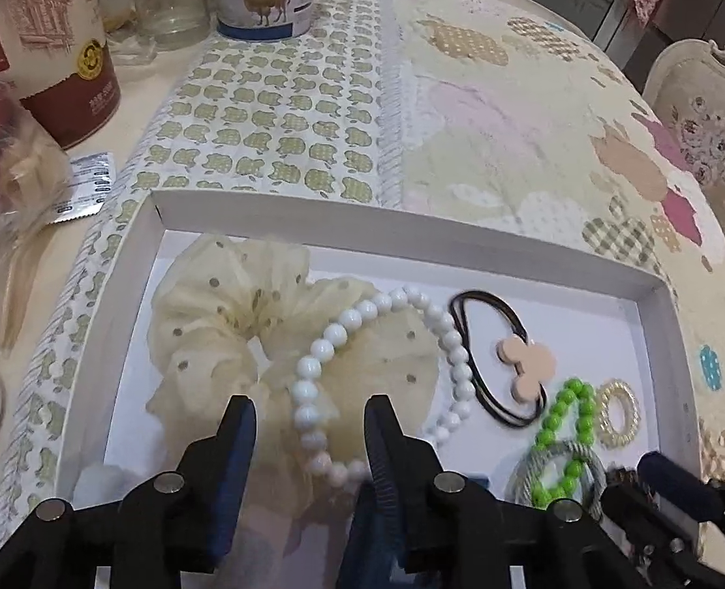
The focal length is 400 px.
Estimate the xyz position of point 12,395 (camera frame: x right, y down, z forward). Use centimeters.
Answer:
(-18.3, 5.4, 14.7)

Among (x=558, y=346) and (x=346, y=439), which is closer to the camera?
(x=346, y=439)

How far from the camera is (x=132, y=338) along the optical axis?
173 millimetres

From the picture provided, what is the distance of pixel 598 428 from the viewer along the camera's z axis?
19.8 cm

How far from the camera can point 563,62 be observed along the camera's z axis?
44.2cm

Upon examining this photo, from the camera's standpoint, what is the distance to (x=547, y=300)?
23.2 centimetres

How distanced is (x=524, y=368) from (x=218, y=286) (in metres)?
0.158

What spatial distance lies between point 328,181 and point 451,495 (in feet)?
0.674

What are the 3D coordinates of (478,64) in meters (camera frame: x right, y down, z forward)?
(0.131, -0.243, 0.366)

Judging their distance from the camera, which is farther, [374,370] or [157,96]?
[157,96]

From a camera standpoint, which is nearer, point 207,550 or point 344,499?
point 207,550

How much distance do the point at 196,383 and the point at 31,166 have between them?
0.164 meters

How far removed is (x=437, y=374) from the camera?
18.0 centimetres

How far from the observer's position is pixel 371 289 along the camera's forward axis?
17.6 centimetres

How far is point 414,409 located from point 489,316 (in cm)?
7.8

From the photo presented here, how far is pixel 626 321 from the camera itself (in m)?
0.243

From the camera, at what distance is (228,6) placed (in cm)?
28.7
